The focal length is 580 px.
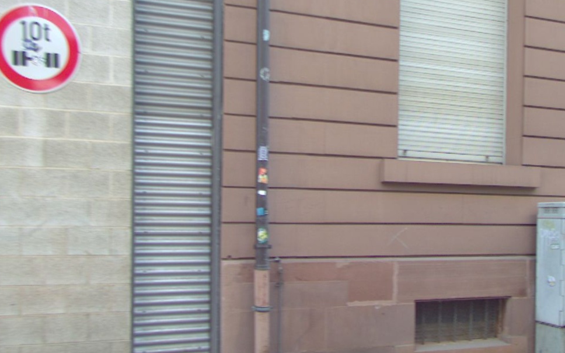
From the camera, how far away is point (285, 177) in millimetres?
4656

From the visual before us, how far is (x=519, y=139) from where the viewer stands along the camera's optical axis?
18.1 feet

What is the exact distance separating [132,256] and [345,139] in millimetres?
1924

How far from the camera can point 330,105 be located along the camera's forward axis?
15.8 ft

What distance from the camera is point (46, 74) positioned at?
4.08 m

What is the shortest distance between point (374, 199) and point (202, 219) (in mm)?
1453

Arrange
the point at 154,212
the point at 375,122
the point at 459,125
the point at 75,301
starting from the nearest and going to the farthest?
the point at 75,301 → the point at 154,212 → the point at 375,122 → the point at 459,125

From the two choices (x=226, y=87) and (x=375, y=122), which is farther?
(x=375, y=122)

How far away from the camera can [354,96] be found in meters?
4.90

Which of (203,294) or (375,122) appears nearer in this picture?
(203,294)

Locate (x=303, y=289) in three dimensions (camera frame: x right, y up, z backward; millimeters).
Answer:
(169, -873, -4599)

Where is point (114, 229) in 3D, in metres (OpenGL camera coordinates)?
(-1.23, -0.37, -4.23)

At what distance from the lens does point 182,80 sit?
4.68m

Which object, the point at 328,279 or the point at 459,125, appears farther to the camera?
the point at 459,125

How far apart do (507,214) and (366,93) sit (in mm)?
1737

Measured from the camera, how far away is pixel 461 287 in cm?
508

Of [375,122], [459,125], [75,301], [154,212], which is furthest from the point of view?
[459,125]

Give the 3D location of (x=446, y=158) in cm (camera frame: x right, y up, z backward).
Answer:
(144, 14, -510)

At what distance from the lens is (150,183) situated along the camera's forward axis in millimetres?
4549

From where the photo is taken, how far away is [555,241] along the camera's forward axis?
5.18 m

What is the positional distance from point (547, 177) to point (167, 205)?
3572mm

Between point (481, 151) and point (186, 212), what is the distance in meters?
2.89

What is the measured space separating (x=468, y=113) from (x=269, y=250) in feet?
8.03
